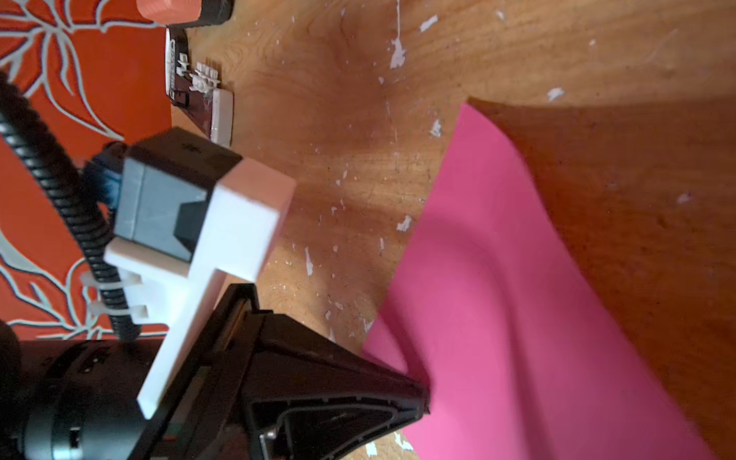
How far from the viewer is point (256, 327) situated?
0.16 metres

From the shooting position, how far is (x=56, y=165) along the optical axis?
0.10 meters

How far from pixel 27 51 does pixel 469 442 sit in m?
0.72

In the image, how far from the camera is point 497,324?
0.430 feet

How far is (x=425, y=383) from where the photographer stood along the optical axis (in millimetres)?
161

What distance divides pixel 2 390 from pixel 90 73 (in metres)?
0.58

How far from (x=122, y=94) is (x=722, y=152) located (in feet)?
2.35

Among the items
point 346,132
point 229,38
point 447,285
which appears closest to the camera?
point 447,285

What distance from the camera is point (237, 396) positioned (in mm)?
130

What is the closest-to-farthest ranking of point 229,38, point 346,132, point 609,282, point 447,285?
point 609,282
point 447,285
point 346,132
point 229,38

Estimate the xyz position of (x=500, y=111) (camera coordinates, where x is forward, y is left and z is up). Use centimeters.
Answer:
(13.0, -5.0, 4.1)

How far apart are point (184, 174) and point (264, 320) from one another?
8.2 centimetres

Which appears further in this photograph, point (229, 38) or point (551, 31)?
point (229, 38)

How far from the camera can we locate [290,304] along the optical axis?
0.28 metres

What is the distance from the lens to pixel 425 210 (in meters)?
0.16

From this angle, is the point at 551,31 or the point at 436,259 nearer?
the point at 551,31

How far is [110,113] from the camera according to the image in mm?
573

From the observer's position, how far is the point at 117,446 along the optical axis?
13.4 centimetres

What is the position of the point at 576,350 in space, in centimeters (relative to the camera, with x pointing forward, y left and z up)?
(10.9, -6.8, -3.7)

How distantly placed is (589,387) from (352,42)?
191 mm

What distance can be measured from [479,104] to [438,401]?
122 millimetres

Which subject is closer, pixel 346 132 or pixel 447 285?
pixel 447 285

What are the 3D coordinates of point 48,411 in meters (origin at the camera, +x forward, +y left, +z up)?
(0.135, 0.123, -0.066)
